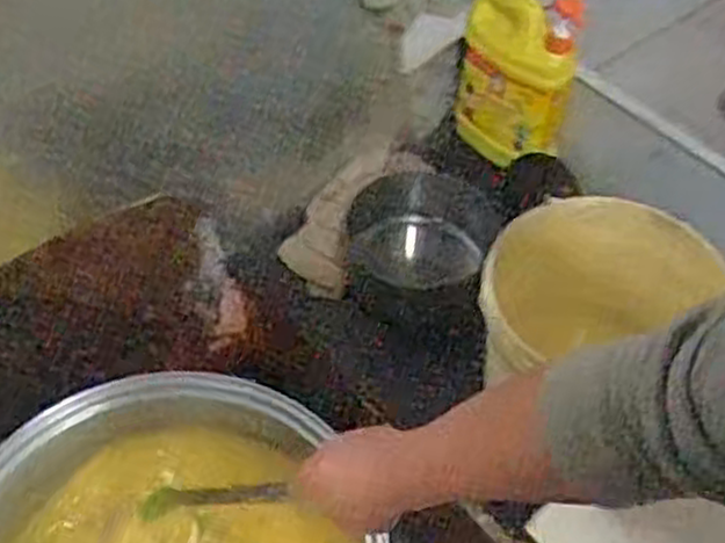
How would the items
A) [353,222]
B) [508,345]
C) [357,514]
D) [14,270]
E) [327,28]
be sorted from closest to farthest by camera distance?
[357,514] < [508,345] < [14,270] < [327,28] < [353,222]

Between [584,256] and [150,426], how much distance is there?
0.530 m

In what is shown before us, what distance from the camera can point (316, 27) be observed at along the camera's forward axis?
1108 millimetres

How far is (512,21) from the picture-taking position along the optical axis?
1162 mm

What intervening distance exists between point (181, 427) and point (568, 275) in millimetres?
477

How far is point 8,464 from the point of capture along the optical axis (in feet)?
3.246

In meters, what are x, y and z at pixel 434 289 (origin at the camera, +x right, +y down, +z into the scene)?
(0.096, 0.024, 1.246)

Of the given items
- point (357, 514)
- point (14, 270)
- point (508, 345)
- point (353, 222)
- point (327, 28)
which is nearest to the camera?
point (357, 514)

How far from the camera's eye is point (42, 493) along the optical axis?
1.056 metres

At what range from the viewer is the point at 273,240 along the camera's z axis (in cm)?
123.8

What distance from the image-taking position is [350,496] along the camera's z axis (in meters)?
0.750

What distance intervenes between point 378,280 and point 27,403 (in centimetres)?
47.6

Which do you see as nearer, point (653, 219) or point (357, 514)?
point (357, 514)

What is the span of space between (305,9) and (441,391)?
591 millimetres

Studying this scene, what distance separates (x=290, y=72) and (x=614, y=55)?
1.958 feet

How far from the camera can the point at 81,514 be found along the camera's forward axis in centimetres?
105.3

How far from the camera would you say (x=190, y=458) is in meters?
1.069

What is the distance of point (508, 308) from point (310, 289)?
0.990ft

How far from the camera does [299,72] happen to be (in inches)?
45.76

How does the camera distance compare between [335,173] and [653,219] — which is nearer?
[653,219]

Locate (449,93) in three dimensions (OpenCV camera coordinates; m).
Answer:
(0.118, -0.242, 1.280)

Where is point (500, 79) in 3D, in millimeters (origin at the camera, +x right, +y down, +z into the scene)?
(181, -252, 1237)

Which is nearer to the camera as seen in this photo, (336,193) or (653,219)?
(653,219)
